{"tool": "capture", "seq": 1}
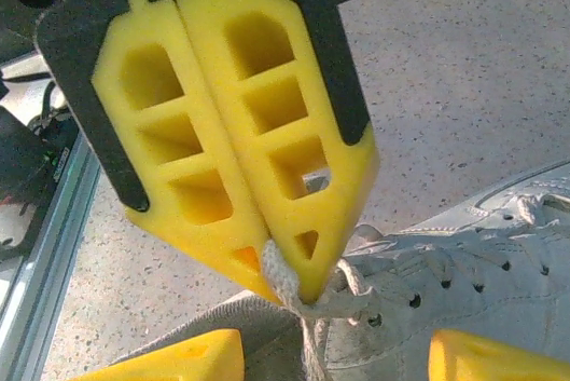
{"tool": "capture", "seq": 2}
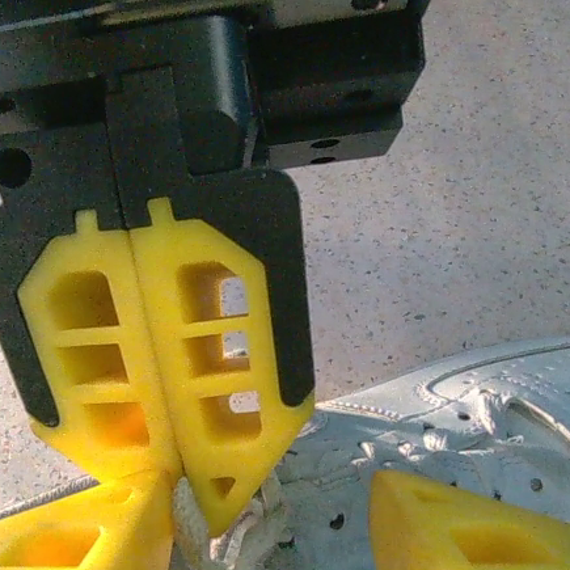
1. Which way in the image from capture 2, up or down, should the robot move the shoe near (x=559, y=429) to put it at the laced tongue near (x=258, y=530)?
down
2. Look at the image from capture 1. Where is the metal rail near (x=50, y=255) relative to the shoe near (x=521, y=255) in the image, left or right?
left
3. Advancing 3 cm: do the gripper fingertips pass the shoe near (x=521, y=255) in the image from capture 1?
no
